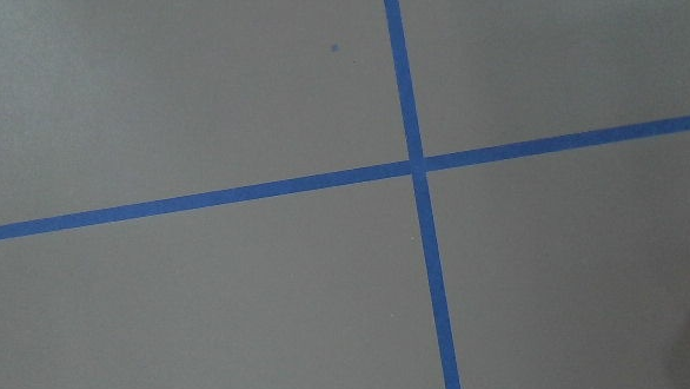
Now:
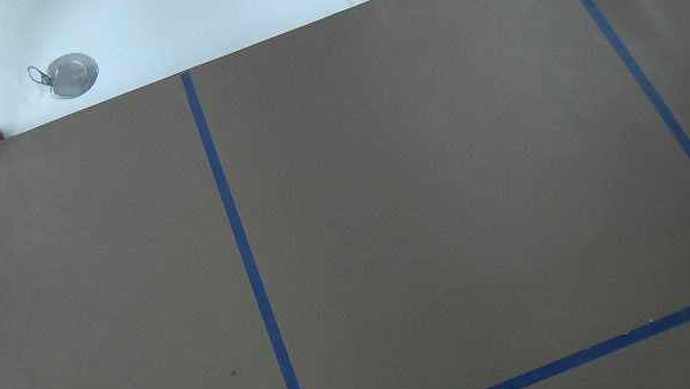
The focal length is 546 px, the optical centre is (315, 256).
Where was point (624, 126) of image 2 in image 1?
out of view
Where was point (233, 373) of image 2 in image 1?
[336, 47]
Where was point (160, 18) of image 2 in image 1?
out of view
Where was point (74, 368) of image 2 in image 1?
[144, 4]
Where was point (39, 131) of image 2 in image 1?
out of view
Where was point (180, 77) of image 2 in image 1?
out of view
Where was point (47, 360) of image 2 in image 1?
out of view
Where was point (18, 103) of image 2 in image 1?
out of view
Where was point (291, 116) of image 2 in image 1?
out of view
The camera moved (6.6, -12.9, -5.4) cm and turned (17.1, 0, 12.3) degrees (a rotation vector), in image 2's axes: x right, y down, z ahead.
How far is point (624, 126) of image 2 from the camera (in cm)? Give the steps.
Same point in image 1: out of view, so can't triangulate
Estimated depth: about 50.1 cm
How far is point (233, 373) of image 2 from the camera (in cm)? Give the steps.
Same point in image 1: (336, 47)
Lens distortion: small
With the camera's turn undone = (336, 47) rotated by (-17.1, 0, -12.3) degrees = (309, 218)
Parallax in y = 218 - 373 = -155 px
Pixels from centre = 218 - 256 = -38 px
Depth = (focal length * move down - pixels from centre * move ahead) / parallax = (546 * (-12.9) - (-38) * (-5.4)) / (-155) = (-7043.4 - 205.2) / (-155) = -7248.6 / (-155) = 46.8 cm
